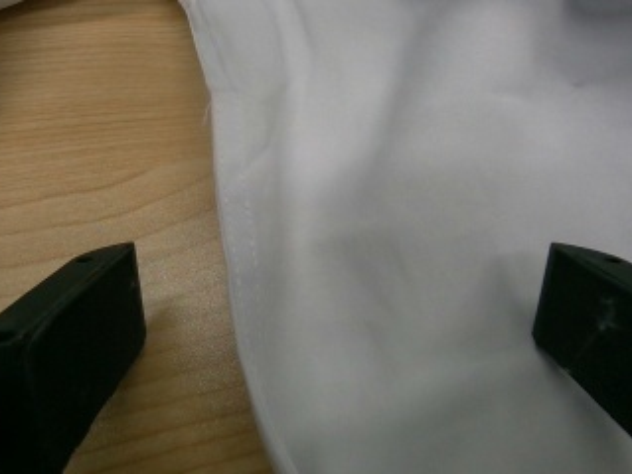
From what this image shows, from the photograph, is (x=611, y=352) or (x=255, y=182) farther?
(x=255, y=182)

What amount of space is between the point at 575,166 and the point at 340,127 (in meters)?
0.066

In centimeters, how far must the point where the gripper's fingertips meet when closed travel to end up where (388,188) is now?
2.6

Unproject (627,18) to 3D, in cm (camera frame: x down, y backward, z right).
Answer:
(-6.8, -13.9, 9.7)

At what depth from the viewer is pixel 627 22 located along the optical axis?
0.139 meters

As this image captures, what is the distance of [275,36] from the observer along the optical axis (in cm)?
12.8

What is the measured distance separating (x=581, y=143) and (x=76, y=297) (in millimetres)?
132

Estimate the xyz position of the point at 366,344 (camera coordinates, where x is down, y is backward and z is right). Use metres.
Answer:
(0.024, -0.097, 0.011)

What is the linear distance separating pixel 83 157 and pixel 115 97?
23 mm

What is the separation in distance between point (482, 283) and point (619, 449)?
0.040 m

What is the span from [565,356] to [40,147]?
13.9 cm

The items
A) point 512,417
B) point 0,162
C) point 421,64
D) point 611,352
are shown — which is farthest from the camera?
point 421,64

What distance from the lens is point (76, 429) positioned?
0.063 meters

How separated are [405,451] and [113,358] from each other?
60 mm

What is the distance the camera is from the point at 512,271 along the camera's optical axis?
0.107 m

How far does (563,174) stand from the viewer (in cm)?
12.0

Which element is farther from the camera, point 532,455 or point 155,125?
point 155,125

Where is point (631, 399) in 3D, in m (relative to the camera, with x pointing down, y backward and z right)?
(0.025, -0.068, 0.048)

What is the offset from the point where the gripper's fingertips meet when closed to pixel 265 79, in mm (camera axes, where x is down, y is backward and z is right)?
(-51, -3, -18)

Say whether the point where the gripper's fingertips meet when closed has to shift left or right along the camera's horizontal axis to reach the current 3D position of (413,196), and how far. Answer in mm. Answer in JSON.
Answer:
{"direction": "right", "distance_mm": 22}

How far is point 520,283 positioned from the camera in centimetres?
10.6

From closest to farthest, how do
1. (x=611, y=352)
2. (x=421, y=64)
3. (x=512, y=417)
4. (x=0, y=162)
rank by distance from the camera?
(x=611, y=352) → (x=512, y=417) → (x=0, y=162) → (x=421, y=64)

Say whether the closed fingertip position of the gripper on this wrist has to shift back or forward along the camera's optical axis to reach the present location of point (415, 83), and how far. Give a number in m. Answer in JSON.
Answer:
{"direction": "forward", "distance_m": 0.021}

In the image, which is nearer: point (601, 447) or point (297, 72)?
point (601, 447)

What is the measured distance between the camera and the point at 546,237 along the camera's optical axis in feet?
0.363

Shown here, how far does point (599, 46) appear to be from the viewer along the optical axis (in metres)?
0.141

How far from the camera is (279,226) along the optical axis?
10.7 centimetres
